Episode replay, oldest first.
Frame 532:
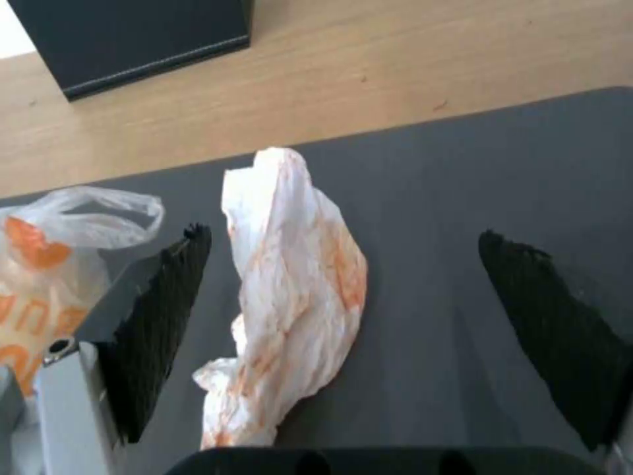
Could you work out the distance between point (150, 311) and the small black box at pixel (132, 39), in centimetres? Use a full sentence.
Point (150, 311) and the small black box at pixel (132, 39) sit about 29.8 cm from each other.
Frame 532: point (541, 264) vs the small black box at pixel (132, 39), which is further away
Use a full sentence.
Looking at point (541, 264) and the small black box at pixel (132, 39), the one further back is the small black box at pixel (132, 39).
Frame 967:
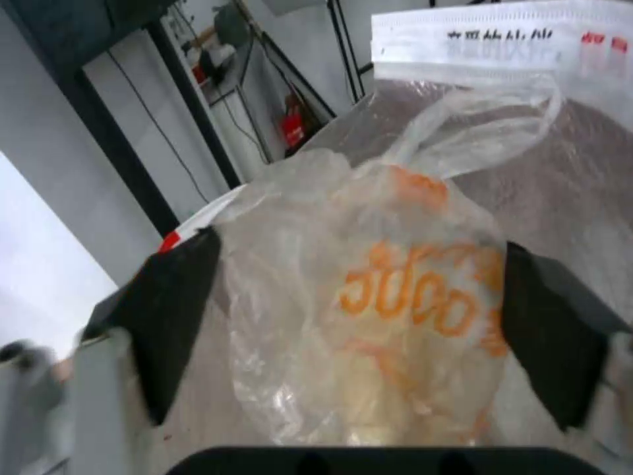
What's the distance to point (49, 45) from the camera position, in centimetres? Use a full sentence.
The estimated depth of point (49, 45) from the camera is 58.6 cm.
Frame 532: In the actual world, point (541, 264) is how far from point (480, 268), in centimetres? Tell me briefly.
From point (541, 264) to point (480, 268) it is 5.2 cm.
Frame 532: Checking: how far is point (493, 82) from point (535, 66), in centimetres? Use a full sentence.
The real-world distance between point (493, 82) and point (535, 66) is approximately 3.1 cm.
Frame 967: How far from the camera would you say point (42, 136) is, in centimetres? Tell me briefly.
The distance from the camera to point (42, 136) is 66.6 cm.
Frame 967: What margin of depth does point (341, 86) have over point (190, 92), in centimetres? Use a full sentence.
Point (341, 86) sits deeper in the scene than point (190, 92), by 157.1 cm.
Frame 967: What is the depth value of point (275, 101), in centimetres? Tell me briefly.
The image puts point (275, 101) at a depth of 267.7 cm.
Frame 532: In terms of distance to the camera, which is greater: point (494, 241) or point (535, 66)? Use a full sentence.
Comparing point (535, 66) and point (494, 241), the more distant object is point (535, 66).
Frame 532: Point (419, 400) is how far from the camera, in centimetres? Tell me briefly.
Along the camera's viewing axis, point (419, 400) is 11.6 cm out.
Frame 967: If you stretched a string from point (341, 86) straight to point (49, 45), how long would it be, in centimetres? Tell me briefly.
The distance separating point (341, 86) and point (49, 45) is roughly 238.4 cm.
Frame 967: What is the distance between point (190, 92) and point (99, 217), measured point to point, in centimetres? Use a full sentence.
Measured point to point, point (190, 92) and point (99, 217) are 56.5 cm apart.
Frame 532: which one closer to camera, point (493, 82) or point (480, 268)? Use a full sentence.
Measured from the camera, the closer of point (493, 82) and point (480, 268) is point (480, 268).
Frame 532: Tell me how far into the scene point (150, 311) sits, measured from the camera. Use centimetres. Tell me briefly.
The camera sees point (150, 311) at a depth of 8.6 cm.
